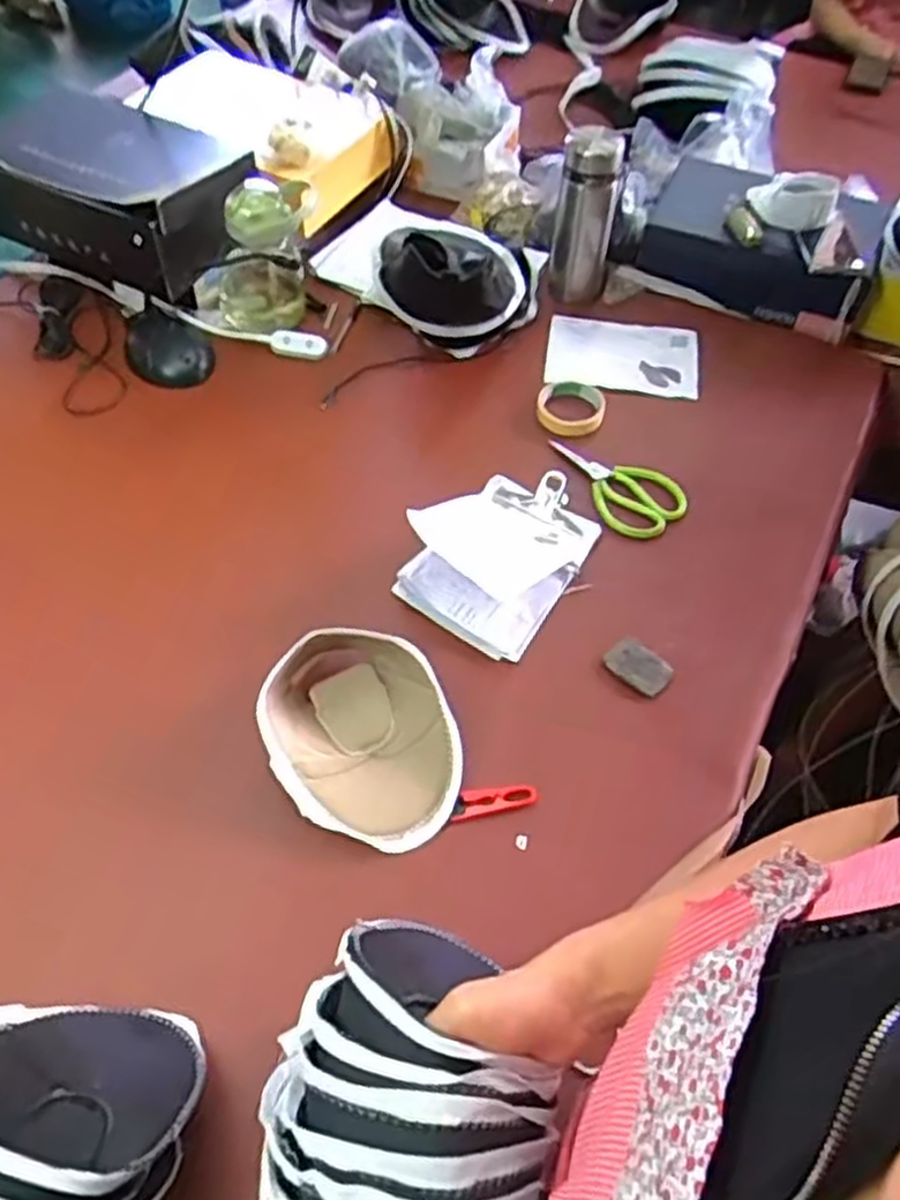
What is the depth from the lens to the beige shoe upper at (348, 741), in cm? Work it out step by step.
Edge pixels: (379, 632), (379, 852)
True size across the line of sight ≈ 21.1 cm
Size in the image = 852 - 632 = 220 px
Focal length ≈ 850 px
Depth = focal length × true size / size in the image = 850 × 21.1 / 220 = 81.5 cm
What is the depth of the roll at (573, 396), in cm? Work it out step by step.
Edge pixels: (535, 410), (606, 410)
True size across the line of sight ≈ 9.3 cm
Size in the image = 606 - 535 = 71 px
Depth = focal length × true size / size in the image = 850 × 9.3 / 71 = 111.3 cm
